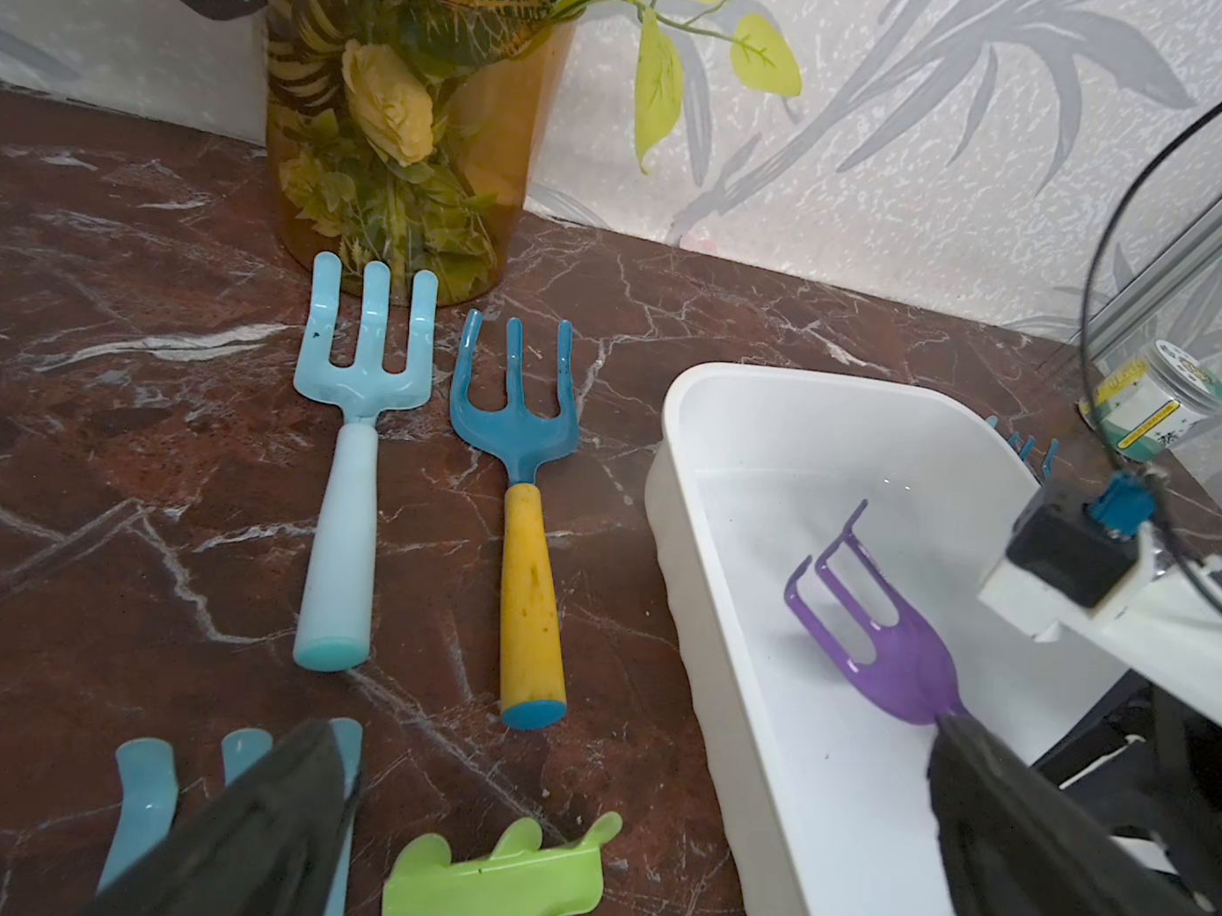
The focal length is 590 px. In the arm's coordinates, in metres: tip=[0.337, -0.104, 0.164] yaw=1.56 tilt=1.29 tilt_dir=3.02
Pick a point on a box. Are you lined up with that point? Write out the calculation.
Box: pixel (706, 548)
Spot straight below the gripper: (473, 910)
Offset right in the image: about 0.063 m
Offset up in the image: about 0.103 m
Image right, in the arm's axes = (cos(yaw), sin(yaw)) = (cos(1.56), sin(1.56)) = (0.011, 1.000)
Image up, in the arm's axes = (-sin(yaw), cos(yaw)) = (-1.000, 0.011)
Move = offset right * image right + offset up * image up = 0.063 * (0.011, 1.000) + 0.103 * (-1.000, 0.011) = (-0.102, 0.064) m
Target = tip + move = (0.337, -0.104) + (-0.102, 0.064) = (0.235, -0.040) m
Distance to move = sqrt((-0.102)^2 + 0.064^2) = 0.120 m
Lined up (within 0.02 m)? 0.120 >= 0.02, so no
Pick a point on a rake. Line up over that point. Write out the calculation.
Rake: pixel (881, 639)
Spot straight below the gripper: (473, 910)
Offset right in the image: about 0.197 m
Offset up in the image: about 0.118 m
Image right, in the arm's axes = (cos(yaw), sin(yaw)) = (cos(1.56), sin(1.56)) = (0.011, 1.000)
Image up, in the arm's axes = (-sin(yaw), cos(yaw)) = (-1.000, 0.011)
Move = offset right * image right + offset up * image up = 0.197 * (0.011, 1.000) + 0.118 * (-1.000, 0.011) = (-0.116, 0.198) m
Target = tip + move = (0.337, -0.104) + (-0.116, 0.198) = (0.221, 0.094) m
Distance to move = sqrt((-0.116)^2 + 0.198^2) = 0.229 m
Lined up before the move (within 0.02 m)? 0.229 >= 0.02, so no
